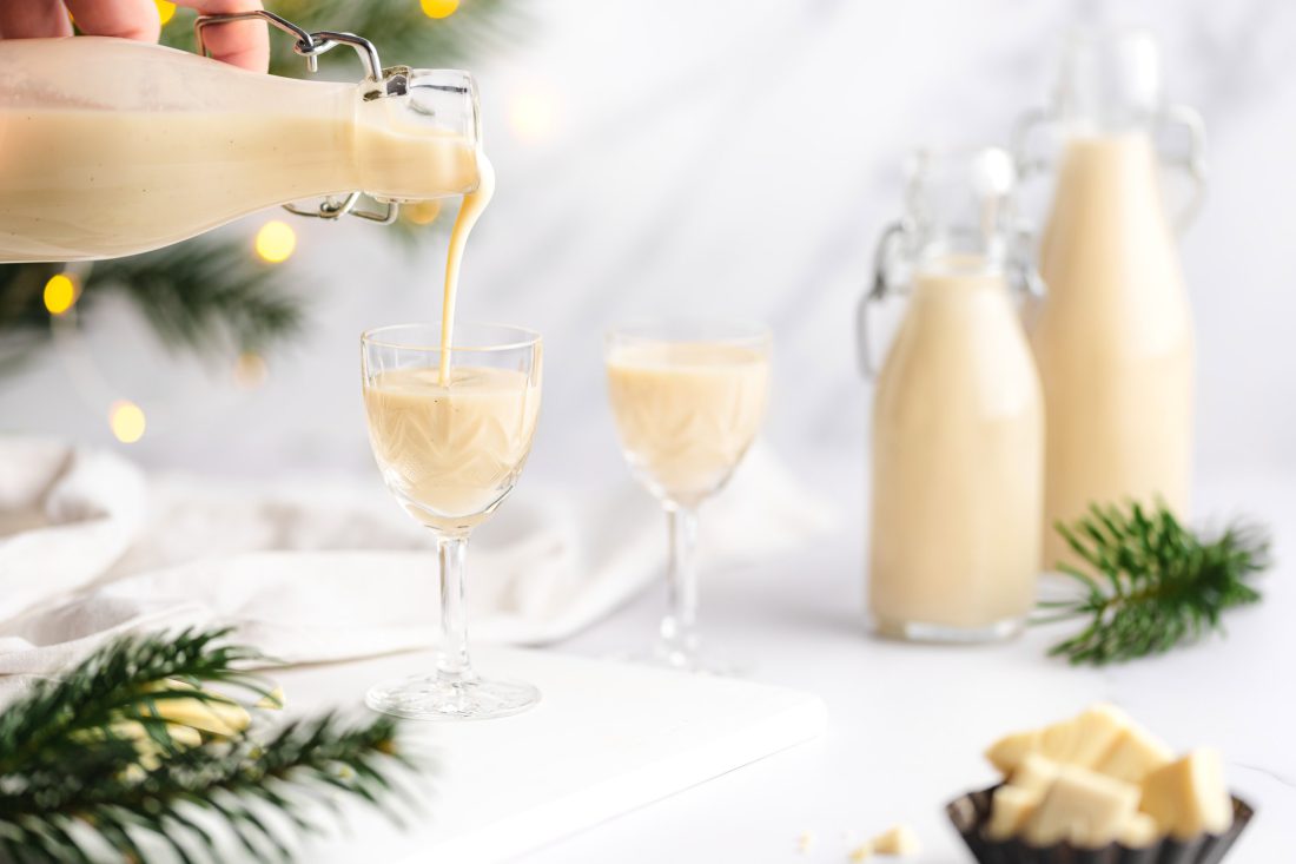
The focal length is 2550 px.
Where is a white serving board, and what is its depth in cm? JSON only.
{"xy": [557, 750], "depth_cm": 74.5}
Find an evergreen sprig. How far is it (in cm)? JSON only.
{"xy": [1151, 581], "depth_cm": 89.3}
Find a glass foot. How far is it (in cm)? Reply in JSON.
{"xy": [451, 698], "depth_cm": 78.7}
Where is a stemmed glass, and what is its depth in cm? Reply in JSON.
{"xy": [450, 479], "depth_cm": 77.1}
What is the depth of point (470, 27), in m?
1.07
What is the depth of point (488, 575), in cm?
93.5
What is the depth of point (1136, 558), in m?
0.90
